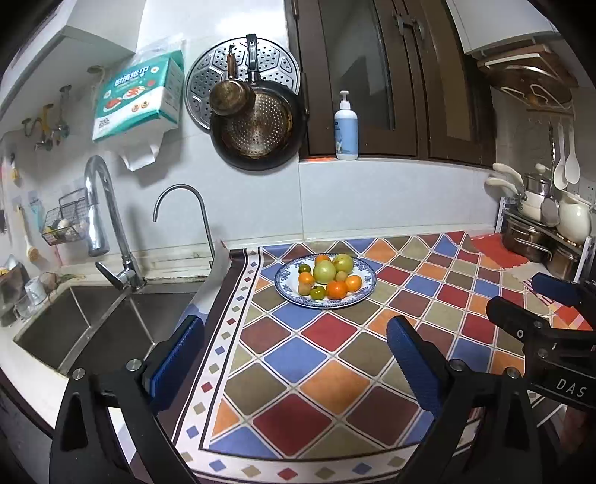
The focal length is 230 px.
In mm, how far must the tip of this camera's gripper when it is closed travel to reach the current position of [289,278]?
371

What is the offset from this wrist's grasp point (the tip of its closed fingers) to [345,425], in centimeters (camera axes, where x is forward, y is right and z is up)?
(6.9, 5.8, -16.0)

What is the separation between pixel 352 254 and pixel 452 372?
0.535 metres

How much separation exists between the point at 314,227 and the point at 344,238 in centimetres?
8.4

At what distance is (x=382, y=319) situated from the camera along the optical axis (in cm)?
36.3

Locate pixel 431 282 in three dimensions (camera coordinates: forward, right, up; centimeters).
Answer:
(43.9, 30.1, -6.6)

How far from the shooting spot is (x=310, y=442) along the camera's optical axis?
184 mm

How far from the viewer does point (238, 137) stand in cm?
45.4

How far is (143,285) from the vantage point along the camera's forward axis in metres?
0.554

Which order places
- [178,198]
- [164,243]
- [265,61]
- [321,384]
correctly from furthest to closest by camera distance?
[164,243] > [178,198] > [265,61] > [321,384]

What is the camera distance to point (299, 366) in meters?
0.292

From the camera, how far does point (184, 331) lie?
8.9 cm

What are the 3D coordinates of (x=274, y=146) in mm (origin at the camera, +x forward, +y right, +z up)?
(468, -45, 237)

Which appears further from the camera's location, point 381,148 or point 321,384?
point 381,148

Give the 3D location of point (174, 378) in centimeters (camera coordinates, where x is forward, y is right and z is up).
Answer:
(7.1, -4.7, -4.9)

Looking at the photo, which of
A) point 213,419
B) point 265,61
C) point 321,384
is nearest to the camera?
point 213,419

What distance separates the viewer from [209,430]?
19.6 cm

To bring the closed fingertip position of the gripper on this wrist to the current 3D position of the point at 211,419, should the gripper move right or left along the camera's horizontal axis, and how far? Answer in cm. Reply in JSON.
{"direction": "left", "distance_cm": 10.1}

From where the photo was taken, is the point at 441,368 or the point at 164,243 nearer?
the point at 441,368

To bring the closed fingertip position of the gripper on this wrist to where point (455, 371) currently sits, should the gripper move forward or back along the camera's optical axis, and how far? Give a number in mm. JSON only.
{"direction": "back", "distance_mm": 72}

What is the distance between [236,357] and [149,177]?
52.2 centimetres

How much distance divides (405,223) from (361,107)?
1.173 ft

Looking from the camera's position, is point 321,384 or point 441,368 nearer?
point 441,368

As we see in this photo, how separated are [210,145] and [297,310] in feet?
1.429

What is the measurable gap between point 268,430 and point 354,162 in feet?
1.864

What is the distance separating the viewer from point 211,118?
0.446 meters

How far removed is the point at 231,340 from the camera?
0.346 meters
